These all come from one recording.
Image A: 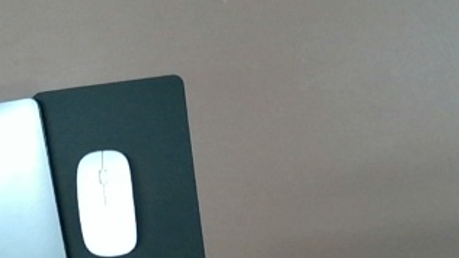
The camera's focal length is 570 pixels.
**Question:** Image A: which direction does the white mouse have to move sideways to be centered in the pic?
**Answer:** right

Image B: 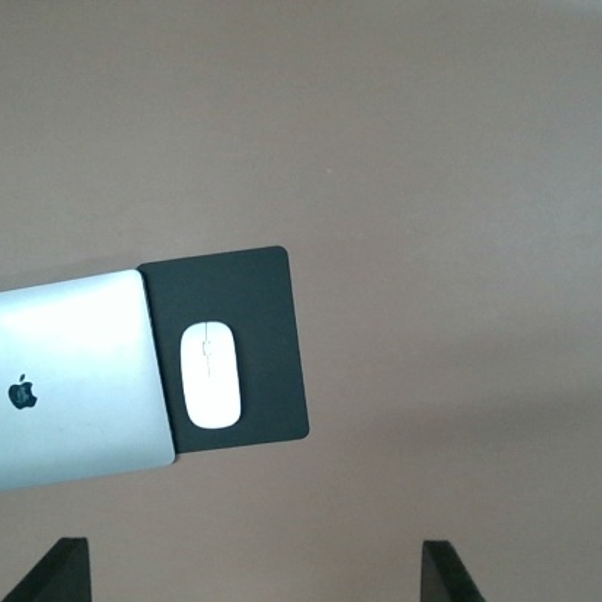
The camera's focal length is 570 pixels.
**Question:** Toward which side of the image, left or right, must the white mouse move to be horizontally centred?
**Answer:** right

